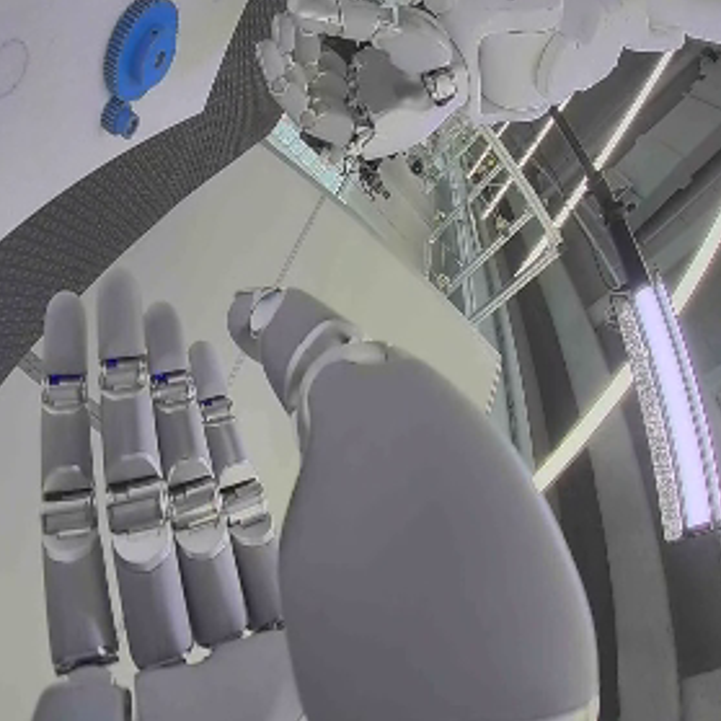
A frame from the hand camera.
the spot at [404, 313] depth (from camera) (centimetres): 150.4
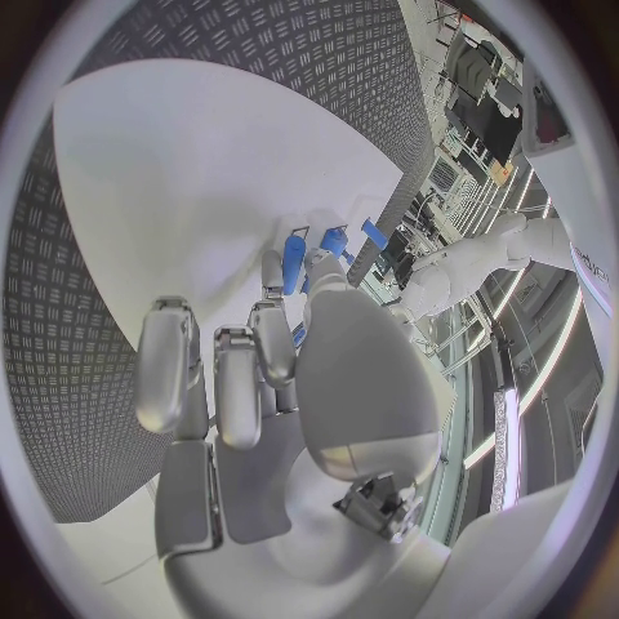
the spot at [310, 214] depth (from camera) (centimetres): 13.6
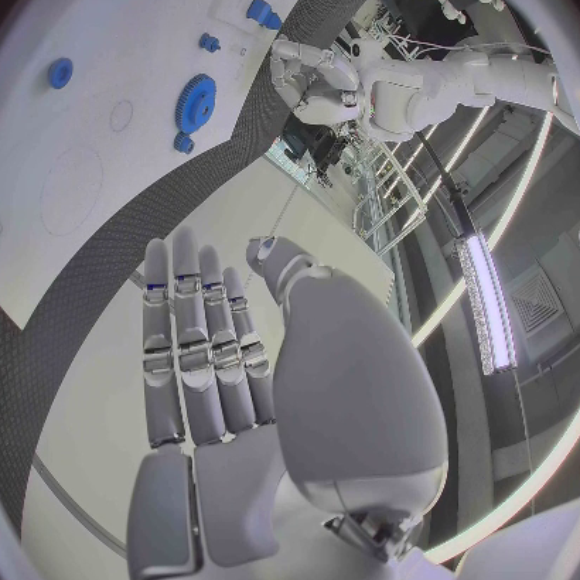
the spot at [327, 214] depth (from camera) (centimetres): 142.0
